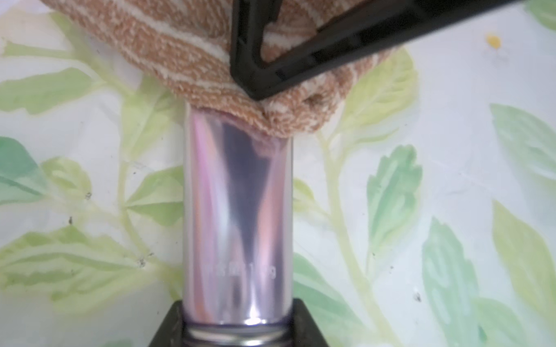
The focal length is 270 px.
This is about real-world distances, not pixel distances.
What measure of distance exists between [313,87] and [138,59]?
2.48 inches

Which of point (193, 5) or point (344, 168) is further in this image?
point (344, 168)

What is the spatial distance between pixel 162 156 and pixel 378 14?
87 mm

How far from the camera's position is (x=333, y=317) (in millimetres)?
107

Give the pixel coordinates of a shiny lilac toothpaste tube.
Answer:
(239, 222)

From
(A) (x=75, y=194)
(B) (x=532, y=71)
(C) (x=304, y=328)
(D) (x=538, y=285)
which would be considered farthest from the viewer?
(B) (x=532, y=71)

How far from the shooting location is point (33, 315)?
0.296ft

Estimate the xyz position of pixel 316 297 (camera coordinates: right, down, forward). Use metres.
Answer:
(0.013, 0.043, 0.107)

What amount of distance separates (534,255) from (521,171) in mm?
33

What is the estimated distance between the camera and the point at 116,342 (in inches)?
3.67

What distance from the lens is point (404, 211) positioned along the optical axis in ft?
0.40

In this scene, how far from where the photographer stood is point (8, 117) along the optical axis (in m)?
0.10

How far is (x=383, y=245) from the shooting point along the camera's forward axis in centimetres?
11.6

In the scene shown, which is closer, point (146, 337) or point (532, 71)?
point (146, 337)

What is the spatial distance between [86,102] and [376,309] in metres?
0.14

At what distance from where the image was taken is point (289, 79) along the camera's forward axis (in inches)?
3.47

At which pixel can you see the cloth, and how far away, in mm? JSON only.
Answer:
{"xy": [153, 9], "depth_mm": 90}

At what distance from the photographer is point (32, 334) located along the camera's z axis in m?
0.09

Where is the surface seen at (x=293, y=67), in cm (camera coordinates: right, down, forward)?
(0.4, -3.1, 8.5)
